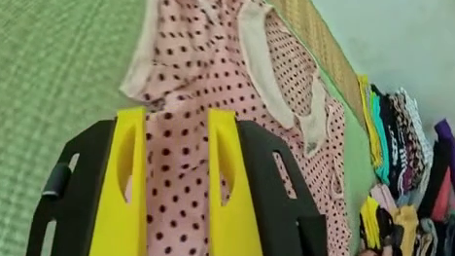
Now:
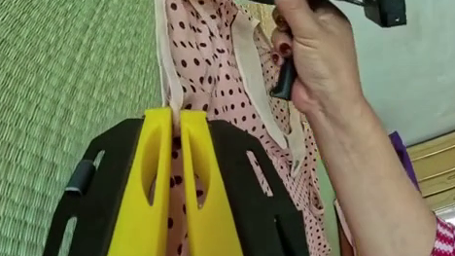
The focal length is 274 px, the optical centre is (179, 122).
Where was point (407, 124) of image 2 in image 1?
out of view
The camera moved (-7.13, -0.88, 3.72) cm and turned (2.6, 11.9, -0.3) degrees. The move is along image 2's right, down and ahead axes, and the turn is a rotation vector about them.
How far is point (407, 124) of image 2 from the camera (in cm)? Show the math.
Match in image 1: out of view, so can't triangulate
Depth ≈ 137.4 cm
